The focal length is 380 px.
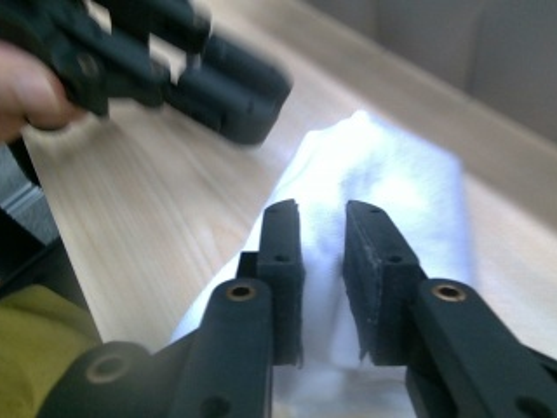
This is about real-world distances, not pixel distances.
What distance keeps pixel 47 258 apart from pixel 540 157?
431mm

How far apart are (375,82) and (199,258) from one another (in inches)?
5.12

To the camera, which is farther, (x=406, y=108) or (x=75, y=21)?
(x=406, y=108)

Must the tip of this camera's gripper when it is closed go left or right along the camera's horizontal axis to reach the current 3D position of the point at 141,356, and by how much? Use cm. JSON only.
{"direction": "left", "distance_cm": 3.3}

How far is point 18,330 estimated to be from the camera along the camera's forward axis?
0.255m

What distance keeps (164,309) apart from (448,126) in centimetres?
15.8

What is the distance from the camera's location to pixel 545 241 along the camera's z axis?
0.141 m

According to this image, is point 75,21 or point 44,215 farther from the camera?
point 44,215

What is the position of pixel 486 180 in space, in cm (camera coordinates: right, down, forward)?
(8.9, -1.2, 15.9)

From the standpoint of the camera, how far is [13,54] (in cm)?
12.9

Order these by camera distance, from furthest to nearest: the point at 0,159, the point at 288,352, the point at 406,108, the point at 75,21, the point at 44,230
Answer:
the point at 0,159 > the point at 44,230 > the point at 406,108 > the point at 75,21 > the point at 288,352

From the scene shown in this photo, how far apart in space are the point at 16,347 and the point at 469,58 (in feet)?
1.010

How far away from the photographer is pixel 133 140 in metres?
0.236

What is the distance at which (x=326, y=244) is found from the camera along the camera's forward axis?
0.098 meters

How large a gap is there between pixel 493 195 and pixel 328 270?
0.101m

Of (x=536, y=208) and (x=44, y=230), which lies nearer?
(x=536, y=208)

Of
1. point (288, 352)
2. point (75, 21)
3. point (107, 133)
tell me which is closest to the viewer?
point (288, 352)

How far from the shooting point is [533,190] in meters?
0.151

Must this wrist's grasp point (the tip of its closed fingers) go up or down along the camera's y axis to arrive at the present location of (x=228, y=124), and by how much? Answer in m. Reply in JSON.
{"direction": "up", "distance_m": 0.040}

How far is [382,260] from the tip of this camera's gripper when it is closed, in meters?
0.044

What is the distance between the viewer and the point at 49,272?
13.99 inches

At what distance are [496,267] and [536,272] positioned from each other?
0.044 ft

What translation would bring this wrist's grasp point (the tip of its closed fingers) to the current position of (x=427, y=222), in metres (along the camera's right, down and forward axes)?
(0.033, -0.003, -0.001)

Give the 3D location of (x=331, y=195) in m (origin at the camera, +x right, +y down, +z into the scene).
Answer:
(0.015, -0.004, 0.108)

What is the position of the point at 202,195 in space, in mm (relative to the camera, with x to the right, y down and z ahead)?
(-39, -7, 199)

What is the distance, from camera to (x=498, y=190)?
156 millimetres

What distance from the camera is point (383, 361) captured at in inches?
2.90
